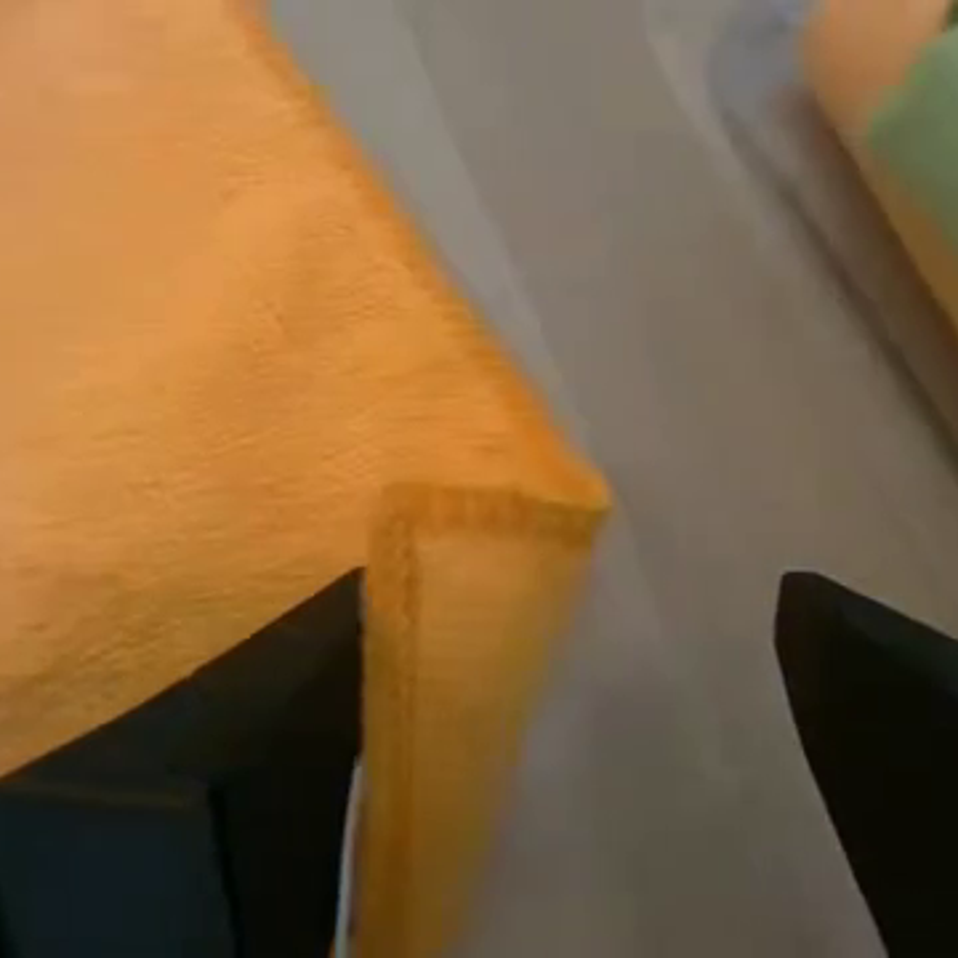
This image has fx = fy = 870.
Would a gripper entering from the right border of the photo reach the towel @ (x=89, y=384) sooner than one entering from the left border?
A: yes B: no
B
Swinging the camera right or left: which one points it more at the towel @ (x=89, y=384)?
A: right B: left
B
